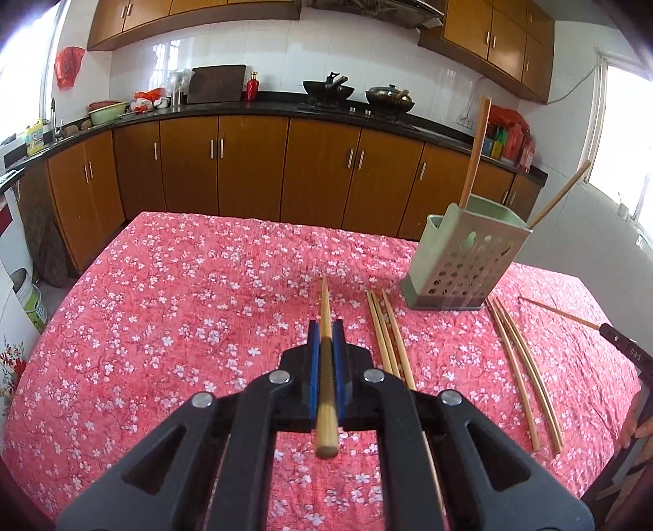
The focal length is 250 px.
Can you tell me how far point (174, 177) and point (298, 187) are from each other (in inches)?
30.05

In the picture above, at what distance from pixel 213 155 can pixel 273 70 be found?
32.07 inches

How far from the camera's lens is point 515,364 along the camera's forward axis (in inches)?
9.31

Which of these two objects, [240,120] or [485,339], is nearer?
[485,339]

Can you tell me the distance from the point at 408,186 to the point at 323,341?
146.7 cm

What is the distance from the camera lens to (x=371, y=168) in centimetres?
132.0

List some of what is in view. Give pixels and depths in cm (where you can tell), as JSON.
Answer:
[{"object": "wooden chopstick", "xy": [325, 302]}, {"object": "perforated green-grey utensil holder", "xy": [465, 265], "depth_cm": 26.1}, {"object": "white bucket", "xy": [29, 297]}, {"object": "red floral table", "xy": [184, 311], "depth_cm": 23.8}]

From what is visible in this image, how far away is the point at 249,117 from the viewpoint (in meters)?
1.085

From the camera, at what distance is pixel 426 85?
1.436 meters

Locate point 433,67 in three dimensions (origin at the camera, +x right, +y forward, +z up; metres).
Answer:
(0.825, 1.336, 1.526)

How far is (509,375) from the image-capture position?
0.228 m

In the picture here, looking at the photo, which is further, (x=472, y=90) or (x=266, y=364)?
(x=472, y=90)

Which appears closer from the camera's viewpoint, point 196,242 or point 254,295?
point 254,295

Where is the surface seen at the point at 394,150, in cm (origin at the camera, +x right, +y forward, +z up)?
(38.4, 125.2, 64.7)

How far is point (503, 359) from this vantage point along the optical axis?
0.817 ft

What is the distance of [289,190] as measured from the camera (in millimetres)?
1374

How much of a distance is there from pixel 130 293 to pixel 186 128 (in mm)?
1251

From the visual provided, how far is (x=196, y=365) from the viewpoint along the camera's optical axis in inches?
7.67
